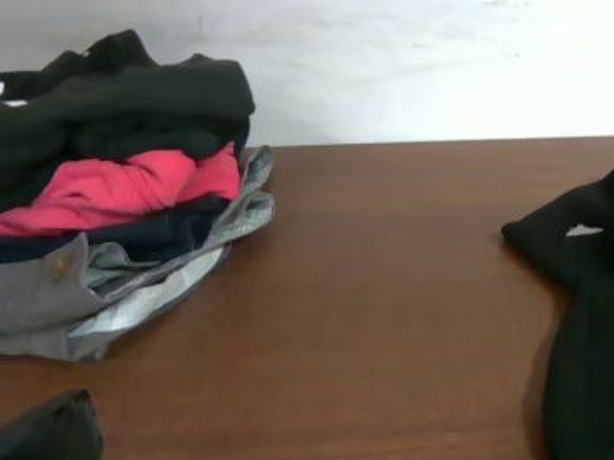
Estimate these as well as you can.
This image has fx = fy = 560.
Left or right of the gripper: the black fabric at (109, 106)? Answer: Left
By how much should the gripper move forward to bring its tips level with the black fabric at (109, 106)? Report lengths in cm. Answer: ~29.4 cm
